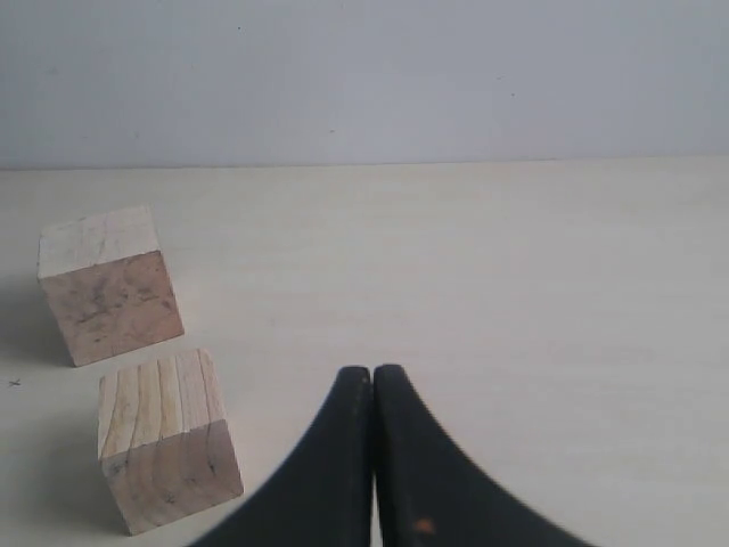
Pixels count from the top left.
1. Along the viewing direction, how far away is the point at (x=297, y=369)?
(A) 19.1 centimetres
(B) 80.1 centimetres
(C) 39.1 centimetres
(C) 39.1 centimetres
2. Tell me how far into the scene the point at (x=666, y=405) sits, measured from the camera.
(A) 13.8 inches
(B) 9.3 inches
(A) 13.8 inches
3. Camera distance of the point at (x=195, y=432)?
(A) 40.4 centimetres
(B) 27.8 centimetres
(B) 27.8 centimetres
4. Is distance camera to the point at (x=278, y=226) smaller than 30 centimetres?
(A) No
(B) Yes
(A) No
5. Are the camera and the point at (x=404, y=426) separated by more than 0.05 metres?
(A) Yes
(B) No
(A) Yes
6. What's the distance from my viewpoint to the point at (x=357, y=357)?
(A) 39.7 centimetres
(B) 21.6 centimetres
(A) 39.7 centimetres
